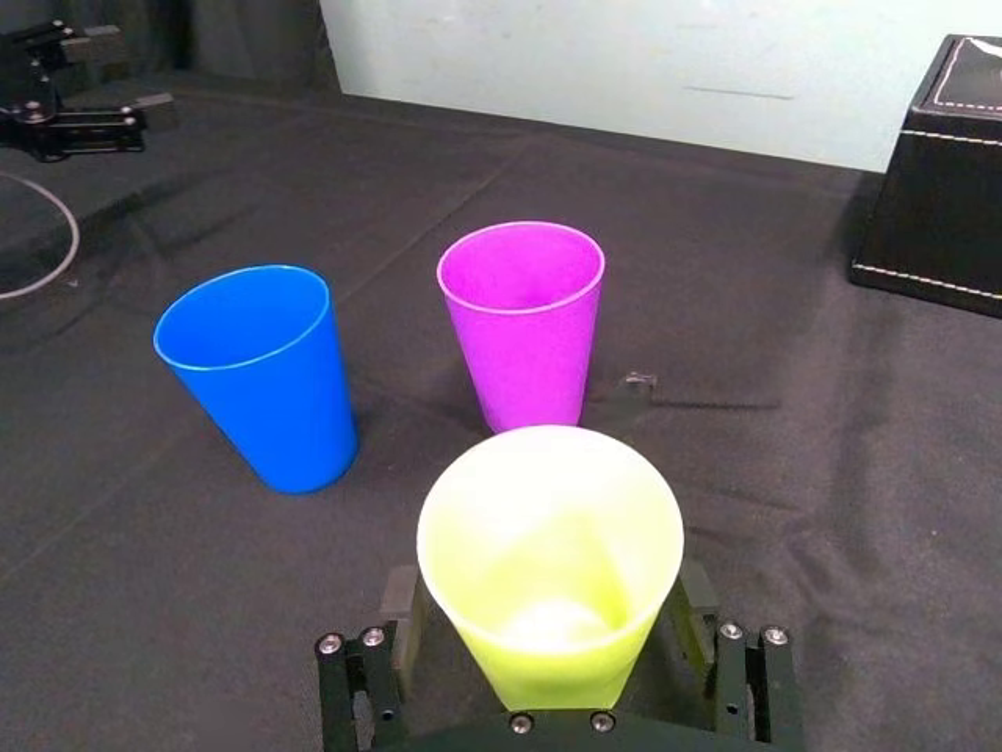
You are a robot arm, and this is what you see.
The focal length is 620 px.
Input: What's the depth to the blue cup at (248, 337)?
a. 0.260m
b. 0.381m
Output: a.
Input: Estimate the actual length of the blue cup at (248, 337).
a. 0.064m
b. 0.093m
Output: b.
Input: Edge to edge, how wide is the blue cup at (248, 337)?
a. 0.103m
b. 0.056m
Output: b.
